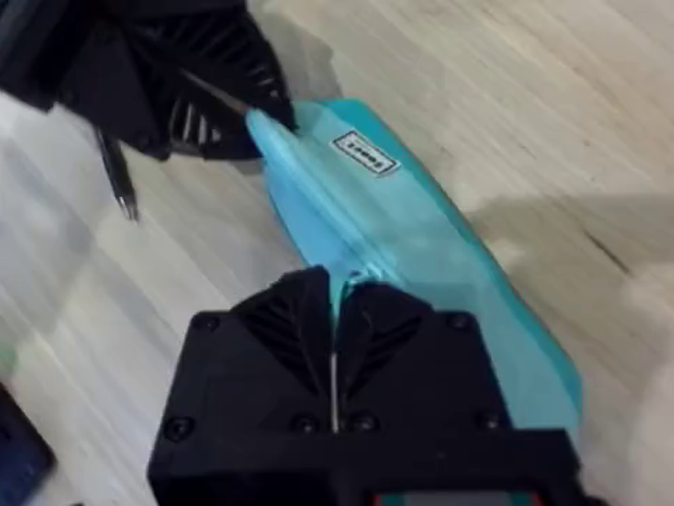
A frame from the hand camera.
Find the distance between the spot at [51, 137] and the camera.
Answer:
37.8 centimeters from the camera.
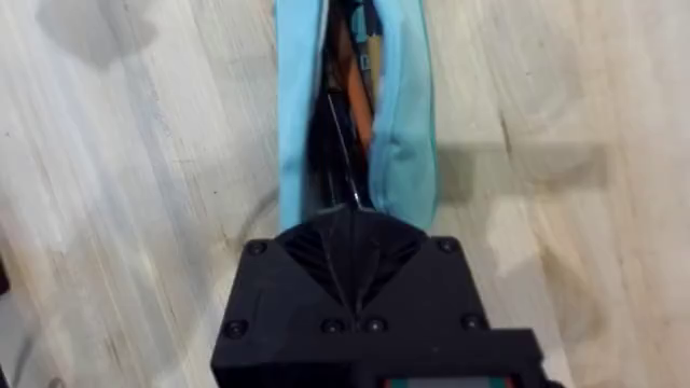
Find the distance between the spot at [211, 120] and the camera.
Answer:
28.4 centimeters from the camera.
